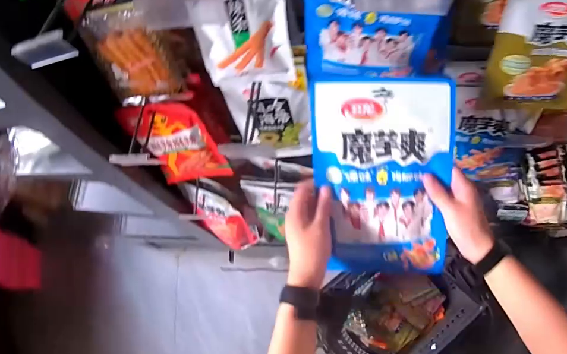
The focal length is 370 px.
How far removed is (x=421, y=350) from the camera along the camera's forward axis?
0.987 m

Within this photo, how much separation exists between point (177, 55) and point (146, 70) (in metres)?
0.059

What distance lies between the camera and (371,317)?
1.193m

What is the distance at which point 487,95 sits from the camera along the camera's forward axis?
451 millimetres

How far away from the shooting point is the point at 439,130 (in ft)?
1.294

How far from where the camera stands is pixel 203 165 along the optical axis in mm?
803

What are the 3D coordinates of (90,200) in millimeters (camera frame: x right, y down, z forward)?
(-715, 90, 1212)

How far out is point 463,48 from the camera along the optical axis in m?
0.578

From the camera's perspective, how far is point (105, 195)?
48.23 inches

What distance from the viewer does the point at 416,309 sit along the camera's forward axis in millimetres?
1164

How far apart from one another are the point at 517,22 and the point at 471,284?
320 mm

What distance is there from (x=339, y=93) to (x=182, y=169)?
1.695 ft

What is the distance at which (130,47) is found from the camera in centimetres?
48.1

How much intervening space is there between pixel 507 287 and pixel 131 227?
1493 millimetres

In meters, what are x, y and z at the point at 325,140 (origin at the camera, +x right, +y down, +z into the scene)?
(0.049, -0.042, 0.425)

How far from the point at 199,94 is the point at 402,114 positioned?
0.426 metres

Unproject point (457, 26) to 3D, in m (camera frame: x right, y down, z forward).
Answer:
(0.289, -0.261, 0.536)
